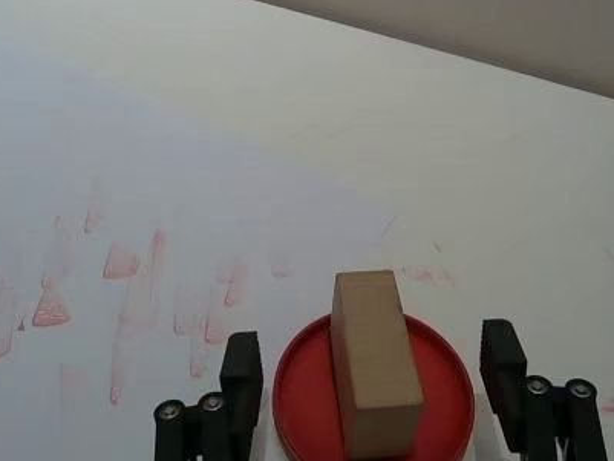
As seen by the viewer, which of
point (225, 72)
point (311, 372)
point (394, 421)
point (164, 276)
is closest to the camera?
point (394, 421)

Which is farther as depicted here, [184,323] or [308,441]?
[184,323]

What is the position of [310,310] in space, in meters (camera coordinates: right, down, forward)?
(0.002, 0.030, 0.234)

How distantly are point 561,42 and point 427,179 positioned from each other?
0.161m

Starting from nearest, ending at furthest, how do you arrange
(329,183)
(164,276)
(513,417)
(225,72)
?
(513,417) → (164,276) → (329,183) → (225,72)

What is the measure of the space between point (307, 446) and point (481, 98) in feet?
0.682

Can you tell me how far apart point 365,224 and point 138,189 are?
3.86 inches

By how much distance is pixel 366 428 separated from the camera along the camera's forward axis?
6.73 inches

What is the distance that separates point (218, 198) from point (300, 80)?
91 mm

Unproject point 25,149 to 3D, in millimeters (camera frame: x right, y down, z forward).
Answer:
(-123, -36, 272)

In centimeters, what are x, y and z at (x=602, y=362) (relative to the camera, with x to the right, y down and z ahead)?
(11.5, 5.1, 22.7)

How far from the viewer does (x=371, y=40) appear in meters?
0.335

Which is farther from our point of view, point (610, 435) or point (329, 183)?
point (329, 183)

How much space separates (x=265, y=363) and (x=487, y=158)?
0.150 meters

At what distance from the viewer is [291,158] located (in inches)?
11.10

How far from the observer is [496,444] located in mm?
203

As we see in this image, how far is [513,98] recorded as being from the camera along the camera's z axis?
31.5cm

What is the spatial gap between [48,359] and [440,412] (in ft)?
0.441

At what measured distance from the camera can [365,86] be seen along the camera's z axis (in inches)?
12.41

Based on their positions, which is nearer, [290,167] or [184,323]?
[184,323]

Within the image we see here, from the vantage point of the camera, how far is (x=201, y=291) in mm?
236

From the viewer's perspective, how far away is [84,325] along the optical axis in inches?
8.88

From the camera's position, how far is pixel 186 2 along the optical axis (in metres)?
0.350
